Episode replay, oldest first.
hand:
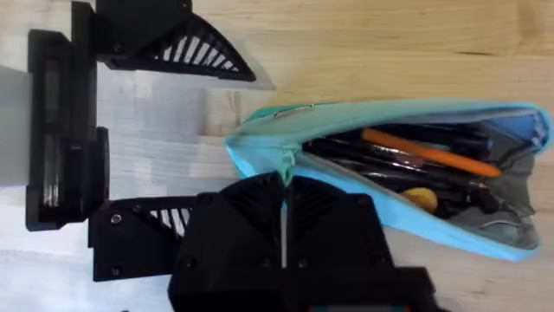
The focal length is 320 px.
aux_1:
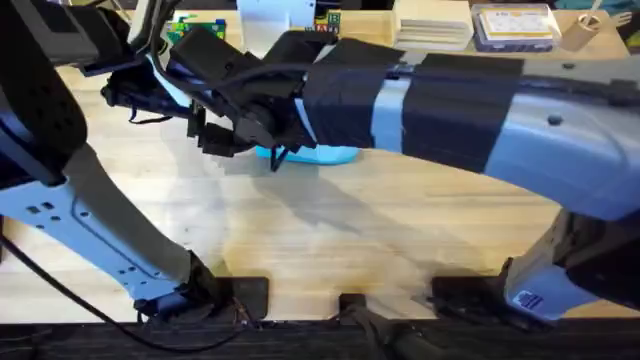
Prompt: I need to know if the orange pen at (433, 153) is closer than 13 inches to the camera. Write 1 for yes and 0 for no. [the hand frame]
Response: 1

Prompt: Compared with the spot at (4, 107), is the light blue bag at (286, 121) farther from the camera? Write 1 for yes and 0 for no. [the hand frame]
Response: 1

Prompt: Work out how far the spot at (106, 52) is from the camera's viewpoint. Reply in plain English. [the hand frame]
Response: Along the camera's viewing axis, the spot at (106, 52) is 7.0 inches out.

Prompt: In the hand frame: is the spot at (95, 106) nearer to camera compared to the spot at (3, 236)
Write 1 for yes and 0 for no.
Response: 1

